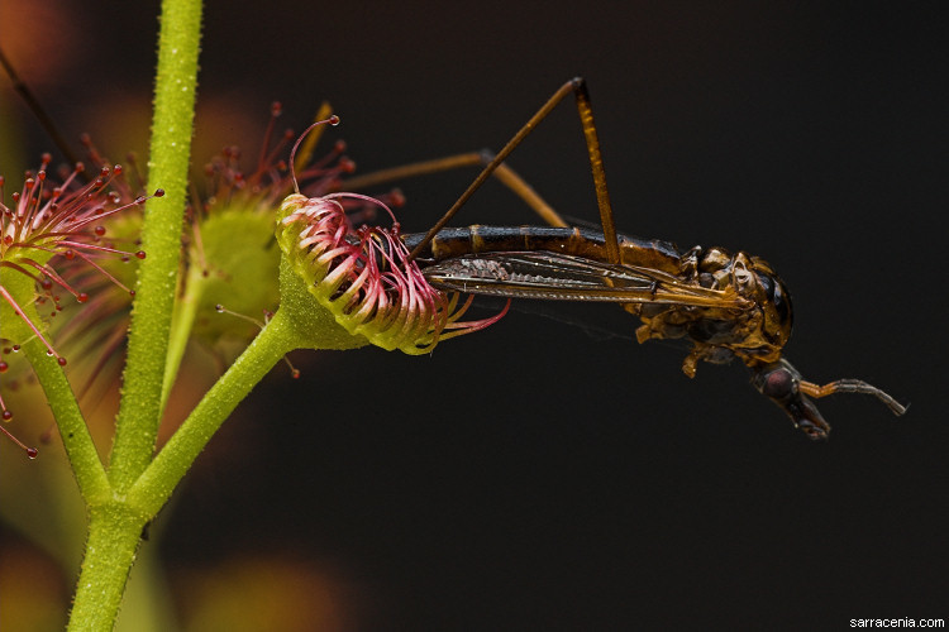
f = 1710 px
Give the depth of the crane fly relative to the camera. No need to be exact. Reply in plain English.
The crane fly has a depth from the camera of 41 millimeters.
